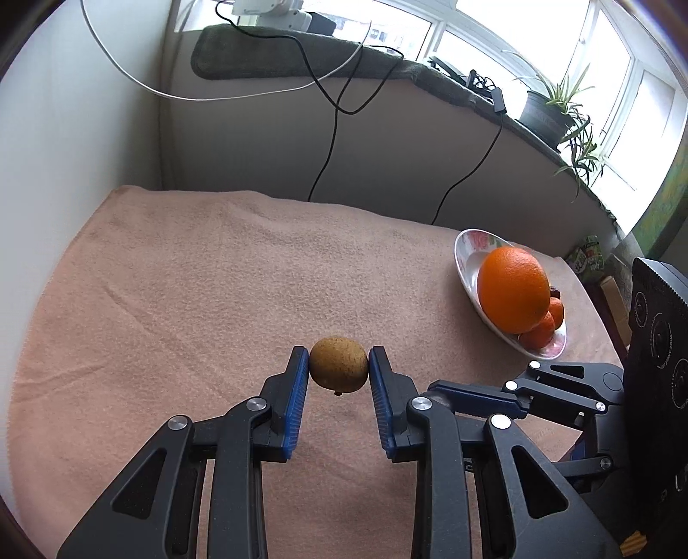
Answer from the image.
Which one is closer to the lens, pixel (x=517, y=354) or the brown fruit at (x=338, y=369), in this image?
brown fruit at (x=338, y=369)

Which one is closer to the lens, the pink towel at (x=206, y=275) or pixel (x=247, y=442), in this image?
pixel (x=247, y=442)

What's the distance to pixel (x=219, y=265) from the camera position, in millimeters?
192

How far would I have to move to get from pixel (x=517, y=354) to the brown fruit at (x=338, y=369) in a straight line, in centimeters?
21.8

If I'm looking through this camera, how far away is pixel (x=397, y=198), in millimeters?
444

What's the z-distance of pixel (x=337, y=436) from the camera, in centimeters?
13.8

